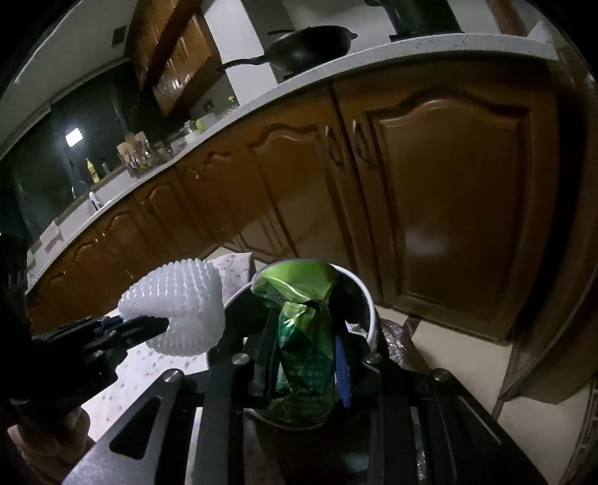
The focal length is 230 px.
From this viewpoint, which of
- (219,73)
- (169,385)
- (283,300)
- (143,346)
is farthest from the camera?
(219,73)

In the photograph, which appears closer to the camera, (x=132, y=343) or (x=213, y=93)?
(x=132, y=343)

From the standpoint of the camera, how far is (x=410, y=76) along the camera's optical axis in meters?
0.281

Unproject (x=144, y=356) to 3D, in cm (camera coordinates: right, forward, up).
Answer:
(-27.5, 29.9, -17.5)

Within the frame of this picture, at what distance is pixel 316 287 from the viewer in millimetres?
104

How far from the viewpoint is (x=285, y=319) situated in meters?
0.101

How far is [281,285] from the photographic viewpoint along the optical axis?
0.108 m

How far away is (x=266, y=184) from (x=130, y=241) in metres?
1.147

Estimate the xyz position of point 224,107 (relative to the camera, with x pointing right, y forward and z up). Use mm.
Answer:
(-620, 1451, 1164)

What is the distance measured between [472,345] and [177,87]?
2256mm

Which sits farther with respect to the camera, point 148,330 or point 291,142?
point 291,142

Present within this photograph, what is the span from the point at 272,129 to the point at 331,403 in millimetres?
668

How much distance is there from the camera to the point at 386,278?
2.276ft

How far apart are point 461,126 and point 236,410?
1.516ft

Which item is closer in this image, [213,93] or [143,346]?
[143,346]

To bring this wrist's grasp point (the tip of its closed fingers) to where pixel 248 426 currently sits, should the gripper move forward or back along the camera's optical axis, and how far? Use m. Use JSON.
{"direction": "forward", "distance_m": 0.072}

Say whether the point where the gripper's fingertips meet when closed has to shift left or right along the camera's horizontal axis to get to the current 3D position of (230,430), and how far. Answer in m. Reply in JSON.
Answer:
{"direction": "left", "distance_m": 0.021}

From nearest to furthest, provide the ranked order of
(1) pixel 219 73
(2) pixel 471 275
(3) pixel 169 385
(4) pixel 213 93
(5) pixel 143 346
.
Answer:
1. (3) pixel 169 385
2. (5) pixel 143 346
3. (2) pixel 471 275
4. (1) pixel 219 73
5. (4) pixel 213 93

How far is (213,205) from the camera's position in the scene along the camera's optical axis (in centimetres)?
127.5

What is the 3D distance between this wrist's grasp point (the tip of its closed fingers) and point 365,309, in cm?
13.7

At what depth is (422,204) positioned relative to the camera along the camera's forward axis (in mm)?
450

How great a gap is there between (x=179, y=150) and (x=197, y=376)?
2.117m

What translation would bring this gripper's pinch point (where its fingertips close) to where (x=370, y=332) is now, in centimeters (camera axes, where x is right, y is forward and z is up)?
(5.9, 6.5, -3.3)

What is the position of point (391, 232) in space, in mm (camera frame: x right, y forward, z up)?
(226, 562, 61)

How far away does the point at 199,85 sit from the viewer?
4.064 feet

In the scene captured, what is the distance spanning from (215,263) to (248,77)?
3.181ft

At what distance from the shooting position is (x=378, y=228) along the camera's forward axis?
23.08 inches
